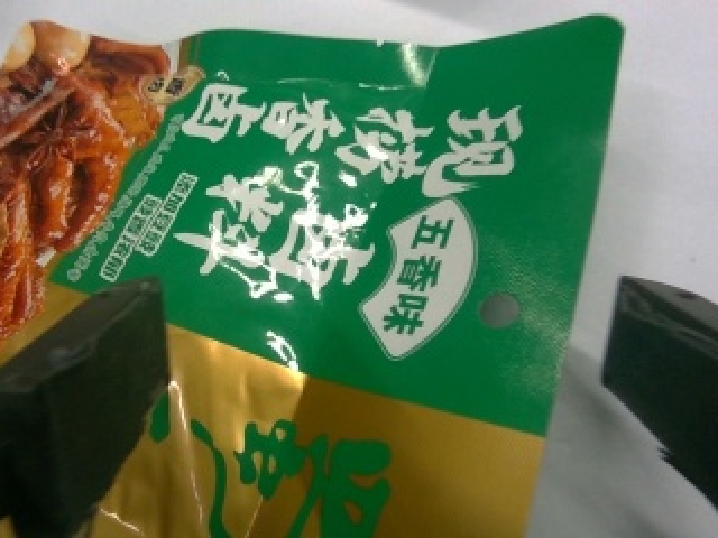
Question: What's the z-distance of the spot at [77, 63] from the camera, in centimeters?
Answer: 18.9 cm

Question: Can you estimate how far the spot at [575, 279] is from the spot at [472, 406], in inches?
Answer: 1.2 in

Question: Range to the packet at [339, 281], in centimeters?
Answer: 12.1 cm

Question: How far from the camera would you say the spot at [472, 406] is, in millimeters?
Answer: 90 mm

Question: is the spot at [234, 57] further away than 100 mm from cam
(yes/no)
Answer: Yes

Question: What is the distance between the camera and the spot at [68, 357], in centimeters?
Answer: 6.4 cm

